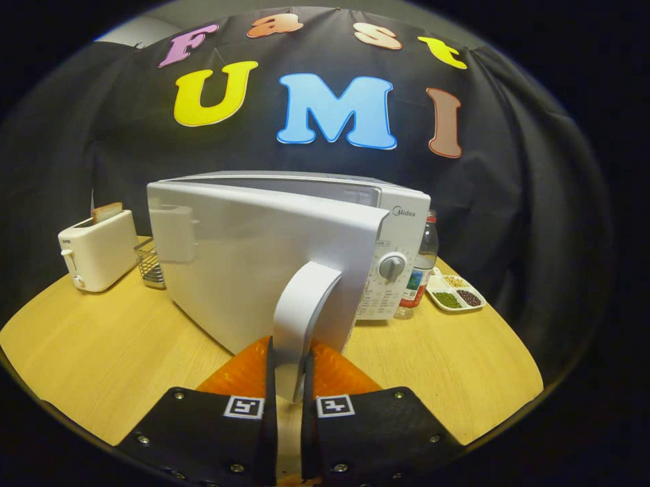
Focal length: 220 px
- Let me know the depth of the point at (x=316, y=257). Answer in inches.
= 4.5
- Say the depth of the door handle @ (x=303, y=318). Answer in inches.
= 3.8
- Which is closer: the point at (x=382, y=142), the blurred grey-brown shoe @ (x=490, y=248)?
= no blurred grey-brown shoe in view
- please estimate depth for the bottle @ (x=423, y=267)
Answer in inches.
= 12.7
- How far into the scene is the point at (x=451, y=322), counting from the camera? Answer in inches.
= 13.4
- Give a pixel on a microwave, and its distance along the optical axis in inches.
= (x=284, y=264), 4.9 inches
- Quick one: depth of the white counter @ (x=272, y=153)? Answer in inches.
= not in this picture
